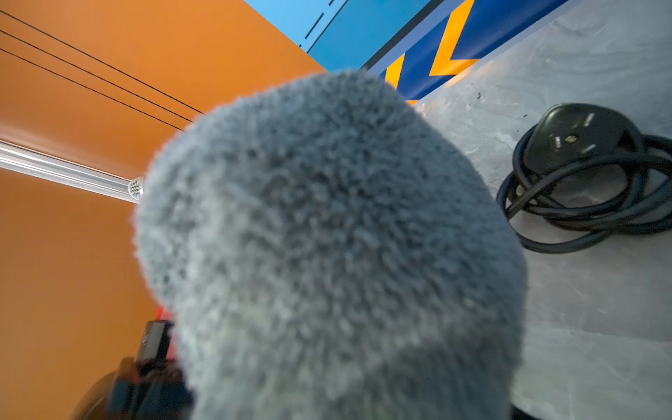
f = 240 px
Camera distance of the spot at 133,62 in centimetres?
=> 32.6
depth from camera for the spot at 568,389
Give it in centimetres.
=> 15.2
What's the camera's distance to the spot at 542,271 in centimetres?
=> 17.8
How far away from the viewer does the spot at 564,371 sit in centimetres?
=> 15.5
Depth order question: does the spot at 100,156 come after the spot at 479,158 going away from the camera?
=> yes
